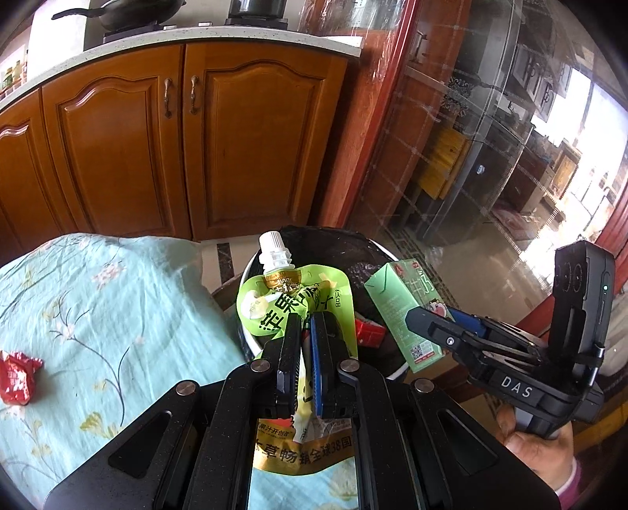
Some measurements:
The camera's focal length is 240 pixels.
1. What's the camera's distance to the floral cloth at (98, 314)? Don't use digits.
twenty centimetres
2. Depth reading at the point at (446, 165)? Don't use digits.
eighty-four centimetres
3. What's the depth of the point at (333, 149) in this frame? Don't use digits.
eighty-one centimetres
